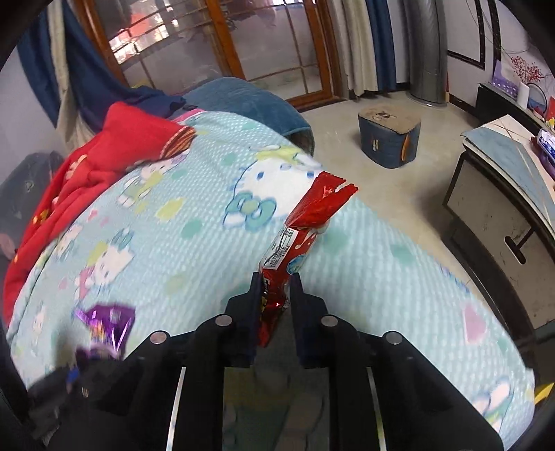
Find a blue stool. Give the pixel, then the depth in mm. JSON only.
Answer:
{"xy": [389, 139], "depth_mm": 817}

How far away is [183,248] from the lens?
6.38 inches

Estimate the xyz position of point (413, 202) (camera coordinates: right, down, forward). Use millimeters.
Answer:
(602, -114, 789)

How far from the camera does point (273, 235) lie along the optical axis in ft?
0.481

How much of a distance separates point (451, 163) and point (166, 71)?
6.331 feet

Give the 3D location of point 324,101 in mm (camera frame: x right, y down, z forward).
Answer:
(413, -1088, 1569)

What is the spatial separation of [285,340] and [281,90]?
1.852 meters

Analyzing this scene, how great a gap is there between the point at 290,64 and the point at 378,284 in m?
1.845

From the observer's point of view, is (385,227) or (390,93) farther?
(390,93)

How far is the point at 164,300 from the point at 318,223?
12.1 cm

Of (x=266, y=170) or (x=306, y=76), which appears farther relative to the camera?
(x=306, y=76)

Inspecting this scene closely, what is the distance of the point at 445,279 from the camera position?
0.347 feet

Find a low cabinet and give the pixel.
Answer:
(503, 194)

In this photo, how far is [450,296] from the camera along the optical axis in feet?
0.306

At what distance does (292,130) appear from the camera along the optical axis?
0.620 meters

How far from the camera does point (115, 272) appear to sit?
16.6 cm

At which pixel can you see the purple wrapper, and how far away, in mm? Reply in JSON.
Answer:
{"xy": [104, 323], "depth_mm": 128}

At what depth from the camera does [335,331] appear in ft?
0.222

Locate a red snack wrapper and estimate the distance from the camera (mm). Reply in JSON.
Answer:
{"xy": [295, 239], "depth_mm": 112}

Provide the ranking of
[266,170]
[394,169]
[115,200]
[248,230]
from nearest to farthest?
[248,230], [266,170], [115,200], [394,169]

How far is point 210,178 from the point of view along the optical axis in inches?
8.28
